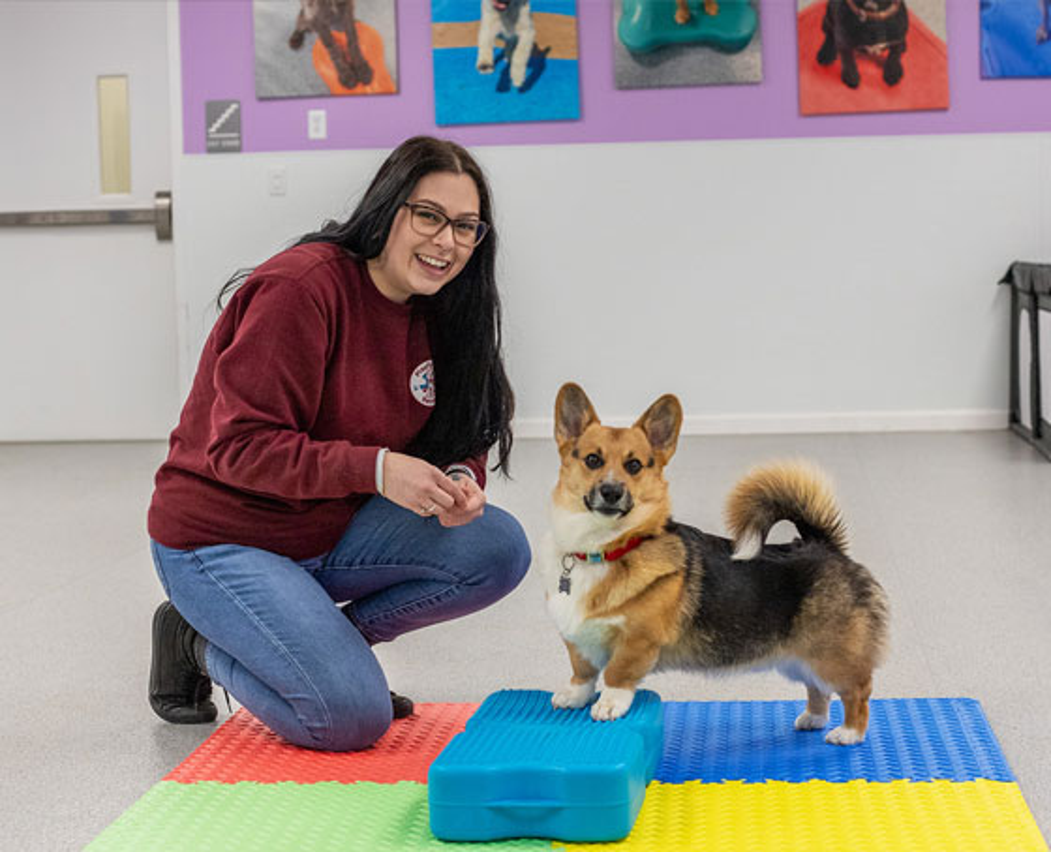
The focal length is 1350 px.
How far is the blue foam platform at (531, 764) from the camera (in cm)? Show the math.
Edge pixels: (430, 764), (658, 764)
Physical size ≈ 26.5 cm
Apparent size = 658 − 430 = 228 px
Distance from the camera = focal length × physical size ÷ apparent size = 1350 × 26.5 ÷ 228 = 156.9 cm
